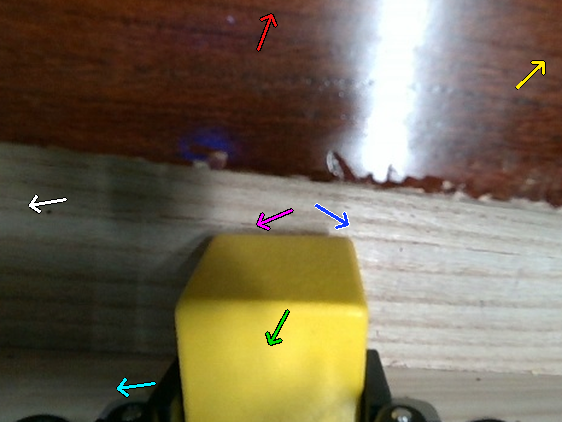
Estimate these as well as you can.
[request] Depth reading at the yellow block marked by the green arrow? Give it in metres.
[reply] 0.124
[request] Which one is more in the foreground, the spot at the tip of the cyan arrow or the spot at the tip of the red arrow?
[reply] spot at the tip of the red arrow
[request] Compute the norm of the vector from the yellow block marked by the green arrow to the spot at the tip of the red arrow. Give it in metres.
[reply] 0.082
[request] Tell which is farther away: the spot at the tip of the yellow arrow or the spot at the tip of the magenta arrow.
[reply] spot at the tip of the magenta arrow
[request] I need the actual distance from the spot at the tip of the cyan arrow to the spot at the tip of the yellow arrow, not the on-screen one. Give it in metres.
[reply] 0.161
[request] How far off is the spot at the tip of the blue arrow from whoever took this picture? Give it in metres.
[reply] 0.178
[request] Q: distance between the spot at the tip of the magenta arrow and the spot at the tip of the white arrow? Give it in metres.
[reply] 0.080
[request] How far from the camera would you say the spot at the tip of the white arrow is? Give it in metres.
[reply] 0.168
